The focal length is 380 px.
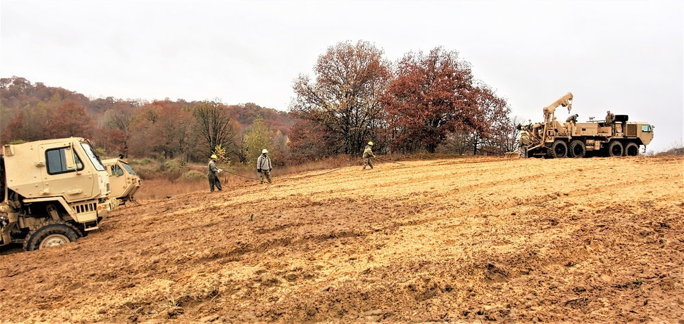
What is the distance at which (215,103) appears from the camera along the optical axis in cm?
5081

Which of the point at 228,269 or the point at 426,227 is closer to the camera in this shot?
the point at 228,269

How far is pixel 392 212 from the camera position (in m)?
8.34

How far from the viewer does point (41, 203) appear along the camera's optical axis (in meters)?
8.24

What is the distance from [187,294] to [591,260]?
515cm

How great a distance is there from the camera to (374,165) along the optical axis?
2120 centimetres

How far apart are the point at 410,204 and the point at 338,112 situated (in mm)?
20267

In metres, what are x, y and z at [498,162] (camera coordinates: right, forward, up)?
(7.09, 17.00, -0.02)

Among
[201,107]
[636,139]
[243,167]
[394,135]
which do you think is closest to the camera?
[636,139]

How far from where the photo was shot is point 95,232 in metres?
9.56

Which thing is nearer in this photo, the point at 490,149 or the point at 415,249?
the point at 415,249

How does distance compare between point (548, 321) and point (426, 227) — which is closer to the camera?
point (548, 321)

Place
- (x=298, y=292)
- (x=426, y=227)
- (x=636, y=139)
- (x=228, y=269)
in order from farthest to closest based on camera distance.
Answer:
(x=636, y=139), (x=426, y=227), (x=228, y=269), (x=298, y=292)

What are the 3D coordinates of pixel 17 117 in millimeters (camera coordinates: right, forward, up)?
(-37451, 43438, 5091)

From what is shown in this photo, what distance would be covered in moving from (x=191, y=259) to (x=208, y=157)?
46.4 meters

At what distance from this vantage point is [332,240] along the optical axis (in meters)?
6.60

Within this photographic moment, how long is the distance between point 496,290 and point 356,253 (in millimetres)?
2224

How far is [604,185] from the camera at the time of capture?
9.19m

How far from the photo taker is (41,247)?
7848 mm

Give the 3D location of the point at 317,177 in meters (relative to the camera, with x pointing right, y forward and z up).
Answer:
(-1.17, 17.70, -0.72)

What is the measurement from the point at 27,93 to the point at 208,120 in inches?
1483

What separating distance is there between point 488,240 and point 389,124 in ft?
69.2

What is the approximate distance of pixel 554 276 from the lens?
14.6 feet
